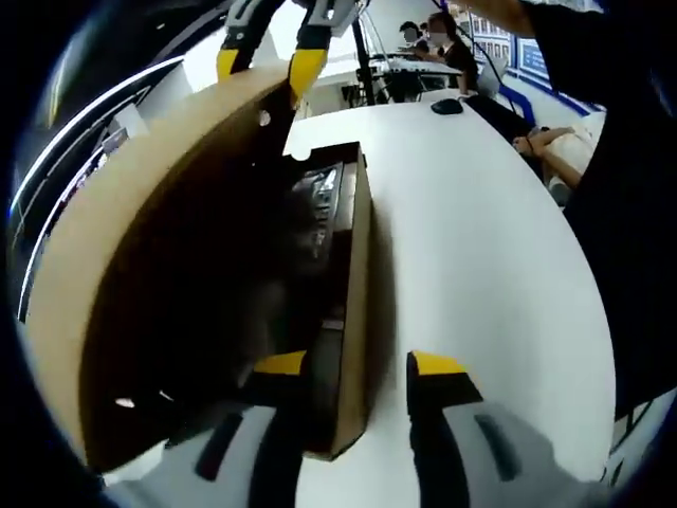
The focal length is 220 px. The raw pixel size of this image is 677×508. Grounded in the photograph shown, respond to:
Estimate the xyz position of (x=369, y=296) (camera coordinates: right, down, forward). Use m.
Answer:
(0.019, 0.042, 0.231)

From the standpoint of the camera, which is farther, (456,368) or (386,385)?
(386,385)

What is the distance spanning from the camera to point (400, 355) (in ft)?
0.622

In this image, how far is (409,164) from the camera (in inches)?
14.17

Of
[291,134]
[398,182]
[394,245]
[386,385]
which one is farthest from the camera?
[291,134]

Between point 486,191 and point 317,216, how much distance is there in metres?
0.266

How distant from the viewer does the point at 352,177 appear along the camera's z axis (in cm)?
24.1

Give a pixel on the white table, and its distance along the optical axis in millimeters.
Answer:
(476, 265), 229 millimeters

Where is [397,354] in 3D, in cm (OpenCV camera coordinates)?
(4.2, 9.1, 19.1)

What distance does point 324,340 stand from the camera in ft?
0.547

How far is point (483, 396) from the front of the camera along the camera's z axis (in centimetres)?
14.7

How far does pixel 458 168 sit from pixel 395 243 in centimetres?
20.3

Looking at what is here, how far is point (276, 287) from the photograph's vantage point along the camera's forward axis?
180mm

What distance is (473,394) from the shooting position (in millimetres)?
67

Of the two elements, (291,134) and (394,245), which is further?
(291,134)

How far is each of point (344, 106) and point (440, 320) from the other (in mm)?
2954

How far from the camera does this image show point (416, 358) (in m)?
0.099

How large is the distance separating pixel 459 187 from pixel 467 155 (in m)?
0.111
